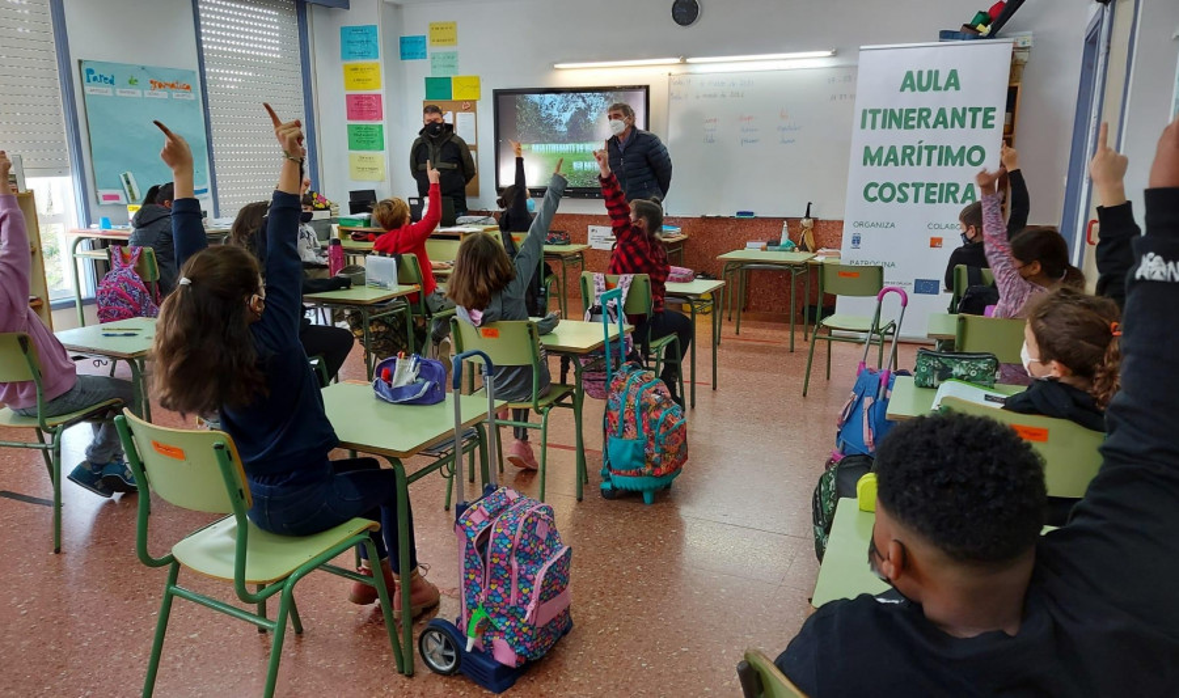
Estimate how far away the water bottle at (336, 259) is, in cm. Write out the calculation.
Edges: (335, 237), (336, 275)
True span: about 23.5 cm
Span in pixels = sqrt((336 - 335)^2 + (275 - 237)^2) = 38 px
Focal length: about 820 px
Depth = focal length * true span / span in pixels = 820 * 23.5 / 38 = 507.1 cm
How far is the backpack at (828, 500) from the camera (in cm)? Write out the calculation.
Edges: (873, 455), (816, 557)
True span: about 34.8 cm
Span in pixels = sqrt((873 - 816)^2 + (557 - 455)^2) = 117 px
Depth = focal length * true span / span in pixels = 820 * 34.8 / 117 = 243.9 cm
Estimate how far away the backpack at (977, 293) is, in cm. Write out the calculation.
Edges: (973, 266), (973, 315)
True span: about 23.7 cm
Span in pixels = 315 - 266 = 49 px
Depth = focal length * true span / span in pixels = 820 * 23.7 / 49 = 396.6 cm
